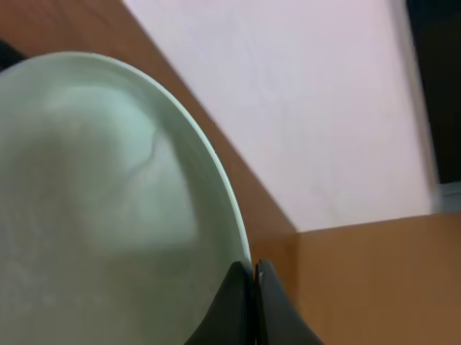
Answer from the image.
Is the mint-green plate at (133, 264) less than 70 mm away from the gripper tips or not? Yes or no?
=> Yes.
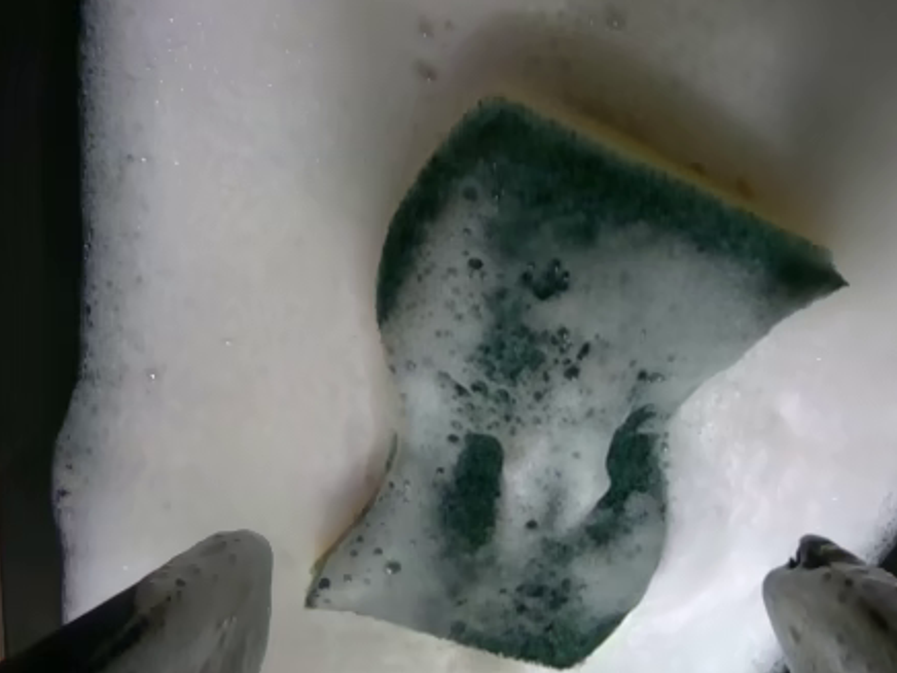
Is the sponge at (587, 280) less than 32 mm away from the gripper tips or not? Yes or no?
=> No.
